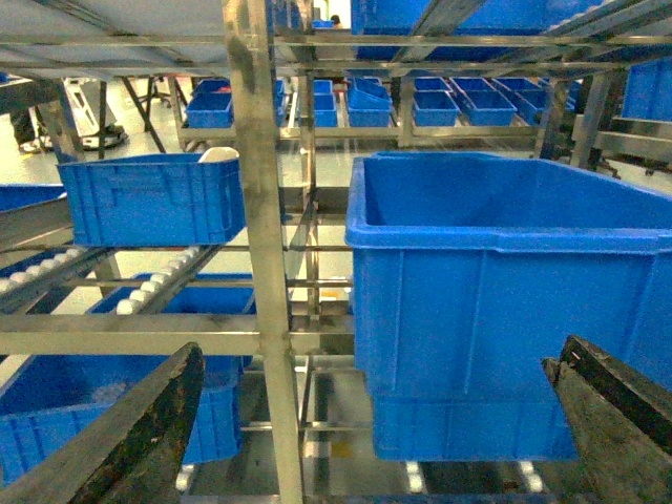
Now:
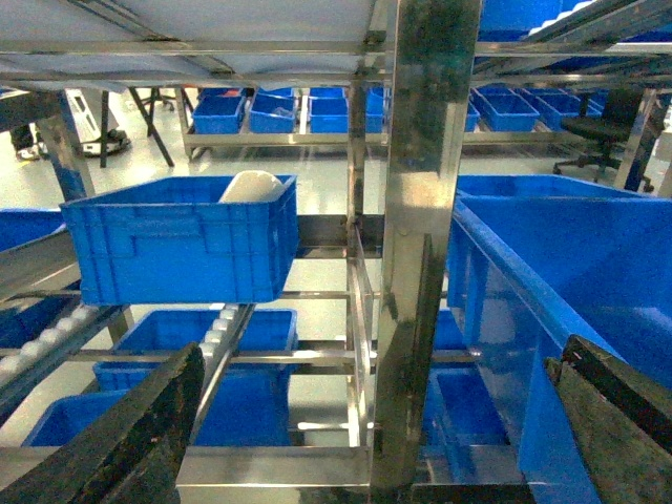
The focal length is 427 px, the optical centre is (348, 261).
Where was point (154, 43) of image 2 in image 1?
[122, 37]
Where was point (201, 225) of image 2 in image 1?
[166, 180]
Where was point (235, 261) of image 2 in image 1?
[194, 210]
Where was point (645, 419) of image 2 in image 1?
on the gripper
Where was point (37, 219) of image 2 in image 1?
[38, 192]
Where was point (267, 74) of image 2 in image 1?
[221, 62]
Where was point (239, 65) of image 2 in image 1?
[196, 55]
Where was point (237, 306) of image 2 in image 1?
[198, 247]
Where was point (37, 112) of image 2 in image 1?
[39, 97]
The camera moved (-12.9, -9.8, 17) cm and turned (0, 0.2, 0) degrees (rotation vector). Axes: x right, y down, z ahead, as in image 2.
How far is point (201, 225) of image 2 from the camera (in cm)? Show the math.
Same point in image 1: (166, 180)
Lens distortion: small
With the camera's turn undone = (166, 180) rotated by (0, -0.2, 0) degrees = (164, 180)
Shift in y = 180 - 225 = -45 px
Pixels from centre = 180 - 261 = -81 px
Depth = (focal length * move down - pixels from centre * move ahead) / shift = (427 * (-9.8) - (-81) * 17) / (-45) = (-4184.6 - (-1377)) / (-45) = -2807.6 / (-45) = 62.4 cm
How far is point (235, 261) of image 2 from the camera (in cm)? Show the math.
Same point in image 1: (194, 210)
Lens distortion: small
With the camera's turn undone = (194, 210) rotated by (0, -0.2, 0) degrees = (192, 210)
Shift in y = 210 - 261 = -51 px
Pixels from centre = 210 - 261 = -51 px
Depth = (focal length * move down - pixels from centre * move ahead) / shift = (427 * (-9.8) - (-51) * 17) / (-51) = (-4184.6 - (-867)) / (-51) = -3317.6 / (-51) = 65.1 cm
